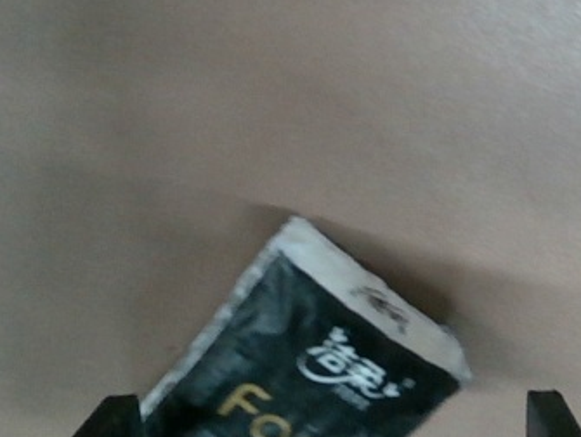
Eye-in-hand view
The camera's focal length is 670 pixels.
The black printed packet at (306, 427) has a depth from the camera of 15.2 cm.
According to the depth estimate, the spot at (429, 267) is 16.1 cm from the camera.
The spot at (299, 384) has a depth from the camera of 14.9 cm.
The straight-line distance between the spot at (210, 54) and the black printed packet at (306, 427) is 8.4 cm.
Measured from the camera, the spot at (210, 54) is 14.7 cm away.
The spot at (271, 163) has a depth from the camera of 15.5 cm.
